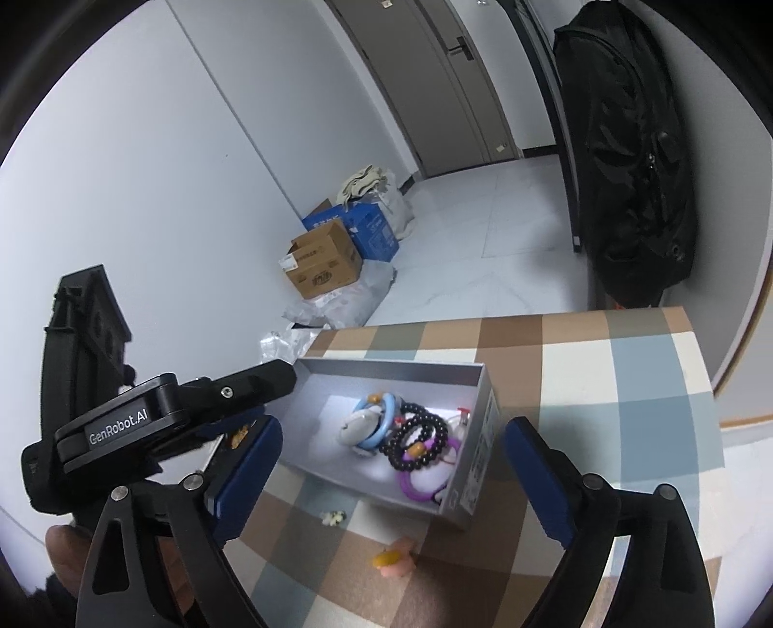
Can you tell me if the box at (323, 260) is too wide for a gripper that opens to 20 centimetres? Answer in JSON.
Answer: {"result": true}
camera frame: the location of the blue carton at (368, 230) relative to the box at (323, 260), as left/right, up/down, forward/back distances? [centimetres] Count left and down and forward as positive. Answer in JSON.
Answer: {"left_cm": -15.3, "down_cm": -18.5, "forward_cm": 18.6}
